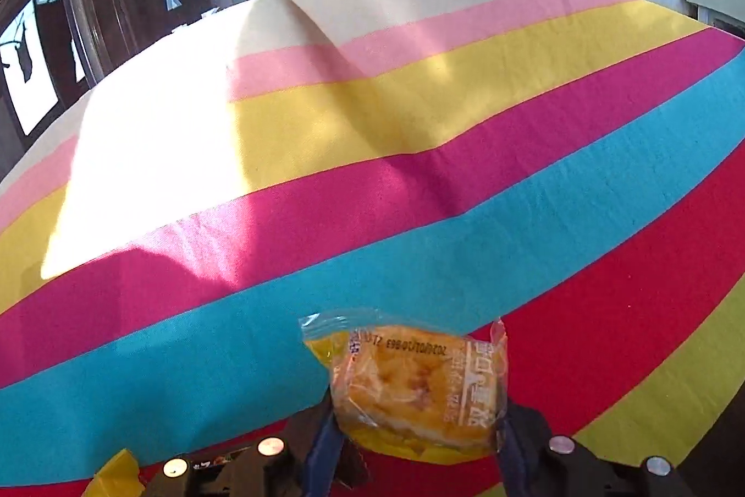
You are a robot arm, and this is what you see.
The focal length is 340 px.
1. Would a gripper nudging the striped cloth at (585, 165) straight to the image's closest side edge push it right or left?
right
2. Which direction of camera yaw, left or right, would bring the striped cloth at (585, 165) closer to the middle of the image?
right
